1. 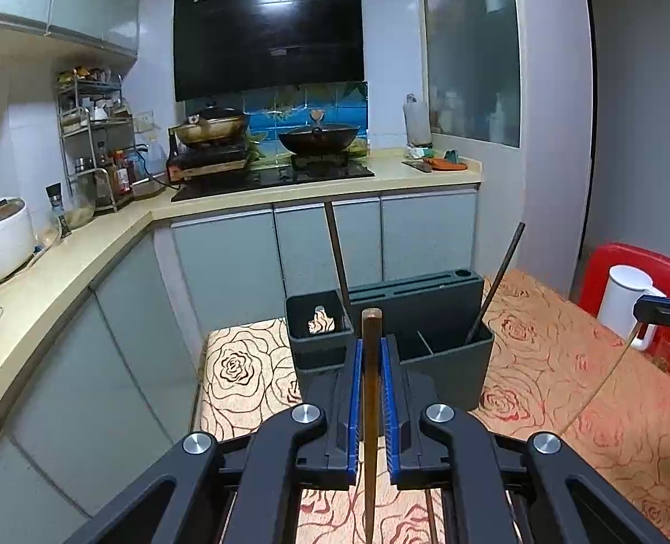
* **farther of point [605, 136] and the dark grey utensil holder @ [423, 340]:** Point [605, 136].
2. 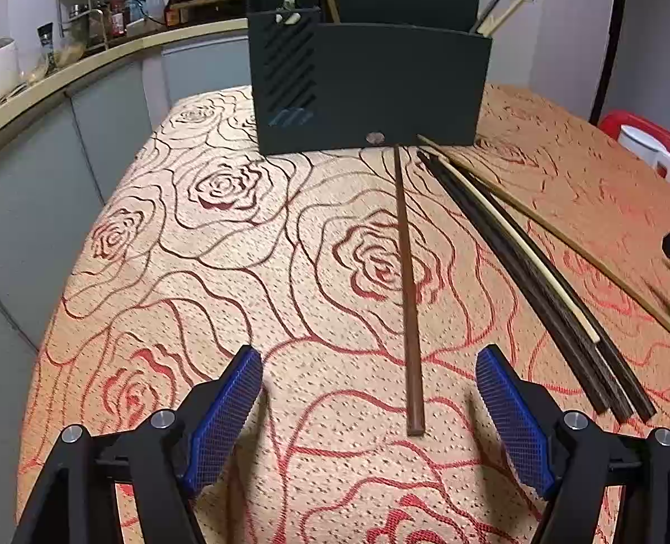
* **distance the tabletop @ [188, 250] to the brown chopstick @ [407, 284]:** 5.2 inches.
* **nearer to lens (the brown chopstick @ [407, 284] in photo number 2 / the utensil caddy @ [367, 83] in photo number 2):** The brown chopstick.
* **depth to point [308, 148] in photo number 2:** 11.6 inches.
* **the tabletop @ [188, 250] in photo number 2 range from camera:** 7.9 inches.
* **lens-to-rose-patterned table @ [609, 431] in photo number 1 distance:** 11.6 inches.
